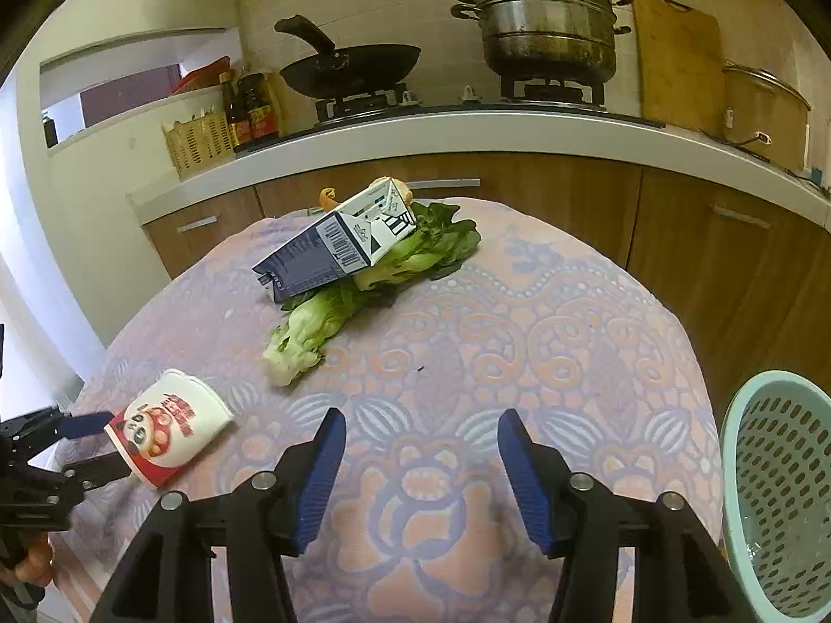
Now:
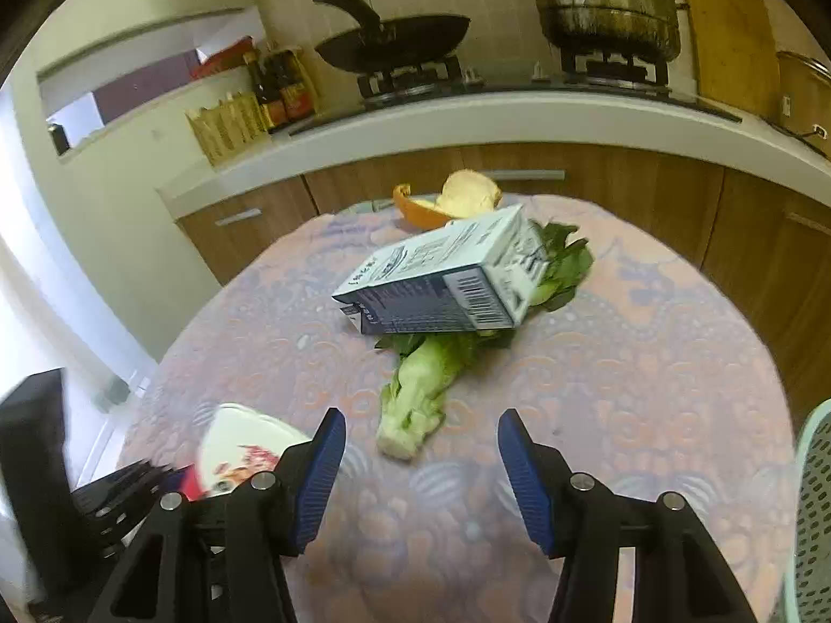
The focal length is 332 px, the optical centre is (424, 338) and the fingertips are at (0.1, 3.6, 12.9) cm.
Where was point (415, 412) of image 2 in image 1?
[292, 341]
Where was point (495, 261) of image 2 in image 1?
[355, 212]
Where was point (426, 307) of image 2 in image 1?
[311, 262]
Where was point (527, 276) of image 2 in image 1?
[389, 231]
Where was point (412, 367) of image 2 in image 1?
[298, 312]
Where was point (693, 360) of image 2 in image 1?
[574, 315]
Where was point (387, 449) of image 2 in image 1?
[270, 376]
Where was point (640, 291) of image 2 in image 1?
[524, 263]
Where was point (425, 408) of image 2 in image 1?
[305, 344]
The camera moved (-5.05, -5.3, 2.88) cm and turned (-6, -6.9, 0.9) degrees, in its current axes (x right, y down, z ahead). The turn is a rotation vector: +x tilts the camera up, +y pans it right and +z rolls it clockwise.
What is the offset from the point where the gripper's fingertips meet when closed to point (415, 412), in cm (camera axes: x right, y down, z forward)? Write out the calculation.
Match in image 1: (292, 341)
Lens distortion: small
Without the rotation = (292, 341) rotated by (6, 6.9, -0.9) degrees = (336, 308)
Disparity in y = 308 - 412 = -104 px
Pixels from centre = 308 - 338 = -30 px
Depth = (focal length * move down - pixels from centre * move ahead) / disparity = (332 * (-5.3) - (-30) * 2.88) / (-104) = (-1759.6 - (-86.4)) / (-104) = -1673.2 / (-104) = 16.1 cm
Right of the camera = (x - centre x) * depth / focal length = (415 - 424) * 16.1 / 332 = -0.4 cm
Down from the camera = (y - centre y) * depth / focal length = (412 - 338) * 16.1 / 332 = 3.6 cm
From the fingertips = (right, down, depth) - fingertips = (-0.4, 3.6, 16.1) - (0.1, 3.6, 12.9) = (-0.5, 0.0, 3.2) cm
If I closed now, would that point be between the fingertips? no
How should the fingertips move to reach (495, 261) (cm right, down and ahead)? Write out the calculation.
Match in image 1: (355, 212)
Lens distortion: too large to triangulate
Estimated depth: about 13.6 cm
Right of the camera: about 3.0 cm
Down from the camera: about -3.3 cm
From the fingertips = (right, down, depth) - fingertips = (3.0, -3.3, 13.6) - (0.1, 3.6, 12.9) = (2.9, -6.9, 0.7) cm
If I closed now, would that point be between the fingertips? no
